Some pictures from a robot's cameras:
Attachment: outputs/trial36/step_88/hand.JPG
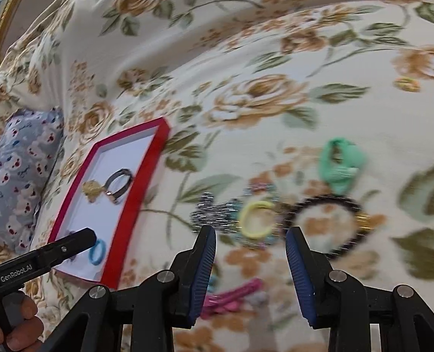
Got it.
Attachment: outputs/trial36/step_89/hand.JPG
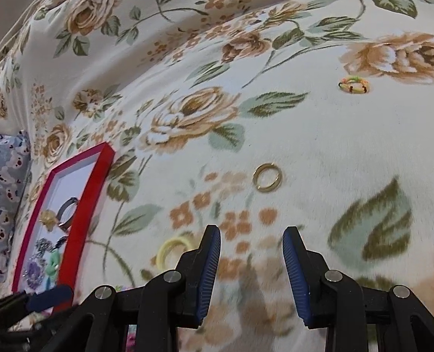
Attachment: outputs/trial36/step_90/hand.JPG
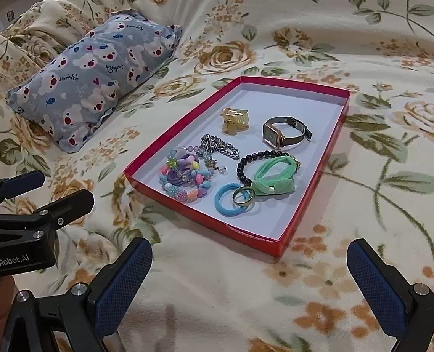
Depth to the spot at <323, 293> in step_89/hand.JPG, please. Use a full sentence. The estimated depth of the spot at <323, 293> in step_89/hand.JPG from the camera is 7.0 centimeters.
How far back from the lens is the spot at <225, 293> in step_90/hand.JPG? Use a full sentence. Seen from the camera, the spot at <225, 293> in step_90/hand.JPG lies at a depth of 17.2 centimeters.
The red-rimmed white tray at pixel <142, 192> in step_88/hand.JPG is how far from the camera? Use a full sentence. The red-rimmed white tray at pixel <142, 192> in step_88/hand.JPG sits 32.4 centimeters from the camera.
